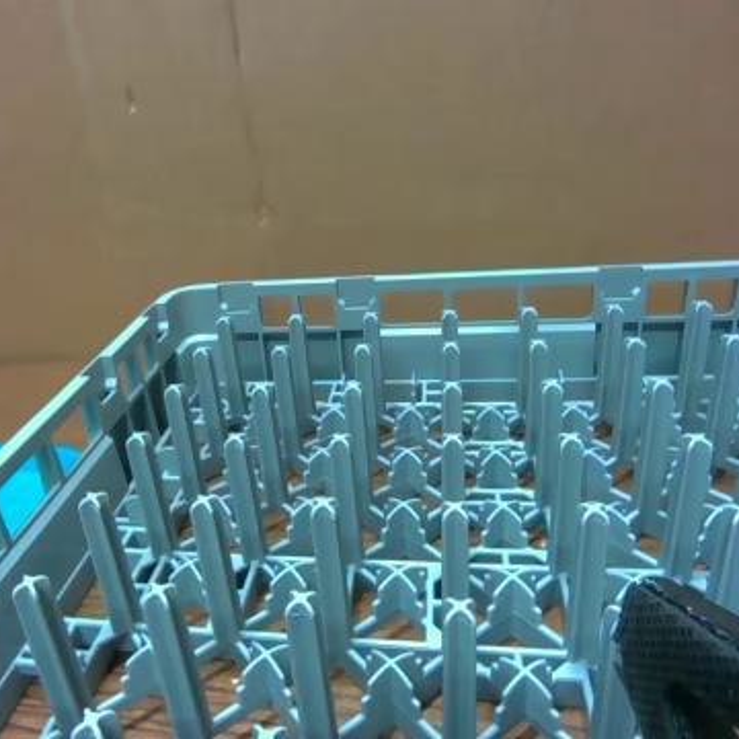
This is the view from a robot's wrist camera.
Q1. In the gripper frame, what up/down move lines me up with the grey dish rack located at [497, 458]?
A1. down 15.4 cm

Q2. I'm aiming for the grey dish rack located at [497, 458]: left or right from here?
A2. right

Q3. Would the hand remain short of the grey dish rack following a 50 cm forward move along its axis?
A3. no

